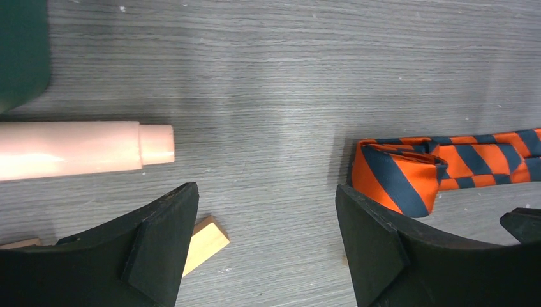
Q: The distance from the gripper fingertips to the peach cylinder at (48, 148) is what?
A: ~12.2 cm
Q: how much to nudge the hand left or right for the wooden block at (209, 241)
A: 4.5 cm left
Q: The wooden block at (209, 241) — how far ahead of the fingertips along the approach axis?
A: ~0.5 cm
